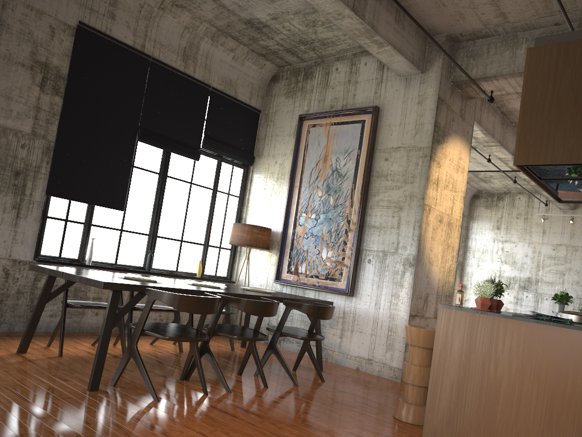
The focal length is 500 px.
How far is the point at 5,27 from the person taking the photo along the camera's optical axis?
643 cm

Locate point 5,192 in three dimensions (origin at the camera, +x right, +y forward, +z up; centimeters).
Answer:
(-371, 656, 56)

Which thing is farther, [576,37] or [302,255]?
[302,255]

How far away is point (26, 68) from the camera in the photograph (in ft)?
21.8

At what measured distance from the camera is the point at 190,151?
28.6 feet

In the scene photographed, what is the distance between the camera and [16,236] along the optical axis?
669 centimetres

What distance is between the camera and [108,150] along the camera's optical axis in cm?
762

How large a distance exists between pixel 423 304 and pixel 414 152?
233 cm

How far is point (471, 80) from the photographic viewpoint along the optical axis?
7.11 metres

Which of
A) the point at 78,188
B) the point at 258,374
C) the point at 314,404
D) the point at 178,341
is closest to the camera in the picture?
the point at 178,341

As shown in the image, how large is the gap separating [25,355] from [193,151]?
4.42m

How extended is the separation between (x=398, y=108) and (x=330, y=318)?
3.67 meters

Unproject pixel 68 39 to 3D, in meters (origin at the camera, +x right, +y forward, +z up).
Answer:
(-3.11, 7.04, 2.72)

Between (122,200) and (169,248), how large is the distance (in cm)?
126

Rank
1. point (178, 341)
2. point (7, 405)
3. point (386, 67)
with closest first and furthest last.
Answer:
1. point (7, 405)
2. point (178, 341)
3. point (386, 67)

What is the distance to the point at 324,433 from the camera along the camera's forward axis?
439 centimetres

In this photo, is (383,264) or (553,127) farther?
(383,264)

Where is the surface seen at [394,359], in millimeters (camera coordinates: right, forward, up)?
(1529, 7427, -1834)

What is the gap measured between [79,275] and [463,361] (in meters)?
3.70

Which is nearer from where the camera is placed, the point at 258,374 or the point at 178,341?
the point at 178,341

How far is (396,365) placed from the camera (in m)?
7.40

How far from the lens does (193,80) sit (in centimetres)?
871

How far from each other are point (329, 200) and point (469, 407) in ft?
16.2
